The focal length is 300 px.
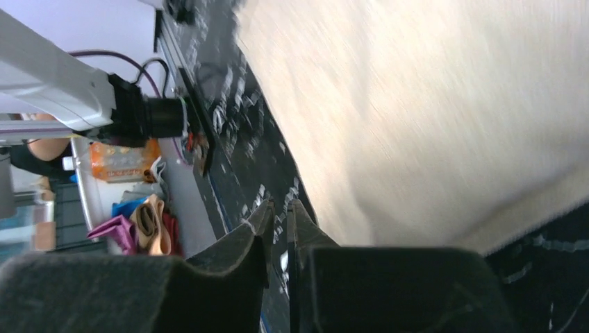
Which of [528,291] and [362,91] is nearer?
[528,291]

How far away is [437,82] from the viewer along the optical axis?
4.71 inches

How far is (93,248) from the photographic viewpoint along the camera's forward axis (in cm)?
206.1

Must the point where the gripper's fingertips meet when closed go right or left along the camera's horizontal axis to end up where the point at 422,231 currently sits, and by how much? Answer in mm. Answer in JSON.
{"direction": "right", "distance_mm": 68}

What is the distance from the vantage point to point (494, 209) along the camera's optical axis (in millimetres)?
115

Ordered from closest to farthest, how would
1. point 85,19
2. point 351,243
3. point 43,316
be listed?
point 43,316 → point 351,243 → point 85,19

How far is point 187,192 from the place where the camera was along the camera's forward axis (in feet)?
1.795

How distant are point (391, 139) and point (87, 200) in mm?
813

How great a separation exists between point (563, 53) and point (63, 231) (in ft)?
9.128

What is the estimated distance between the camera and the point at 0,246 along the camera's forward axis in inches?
89.12

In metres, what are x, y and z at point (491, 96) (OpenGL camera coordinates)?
(0.069, 0.026, -0.105)

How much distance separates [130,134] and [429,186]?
1.273 ft

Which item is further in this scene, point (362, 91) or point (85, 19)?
point (85, 19)

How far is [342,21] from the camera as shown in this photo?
0.546ft

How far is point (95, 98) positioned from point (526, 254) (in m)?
0.395

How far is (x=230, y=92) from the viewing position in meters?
0.328

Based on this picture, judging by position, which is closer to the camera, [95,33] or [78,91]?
[78,91]

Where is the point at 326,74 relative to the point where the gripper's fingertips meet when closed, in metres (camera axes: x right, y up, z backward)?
(0.027, 0.076, -0.035)

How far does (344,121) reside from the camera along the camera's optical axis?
0.176 meters

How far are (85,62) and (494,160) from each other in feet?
2.429

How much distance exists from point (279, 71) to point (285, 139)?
5.3 cm

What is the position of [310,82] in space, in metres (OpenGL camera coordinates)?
(0.010, 0.058, -0.200)

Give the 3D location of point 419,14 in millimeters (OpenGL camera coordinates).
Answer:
(53, 65, -126)

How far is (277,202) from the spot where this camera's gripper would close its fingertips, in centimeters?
11.3

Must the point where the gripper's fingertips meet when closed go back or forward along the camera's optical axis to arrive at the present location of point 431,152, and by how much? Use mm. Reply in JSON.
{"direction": "back", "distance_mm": 21}

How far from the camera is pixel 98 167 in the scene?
0.706 meters

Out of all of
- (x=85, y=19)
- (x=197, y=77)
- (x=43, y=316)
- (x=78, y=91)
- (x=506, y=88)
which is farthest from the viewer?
(x=85, y=19)
